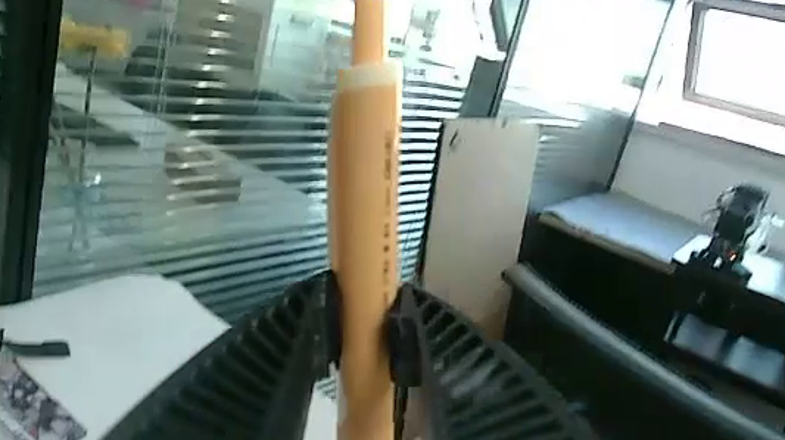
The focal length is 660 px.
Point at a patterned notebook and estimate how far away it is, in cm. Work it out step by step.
Location: (27, 405)
Opposite edges: (4, 426), (43, 388)
Apparent size = √((43 - 4)² + (426 - 388)²) = 54 px
True size ≈ 4.7 cm
Depth = focal length × true size / apparent size = 660 × 4.7 / 54 = 57.4 cm
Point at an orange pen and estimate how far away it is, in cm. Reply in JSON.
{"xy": [365, 217], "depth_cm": 12.0}
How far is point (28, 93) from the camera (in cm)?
70.3
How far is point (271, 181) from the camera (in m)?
1.049
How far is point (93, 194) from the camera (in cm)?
82.7
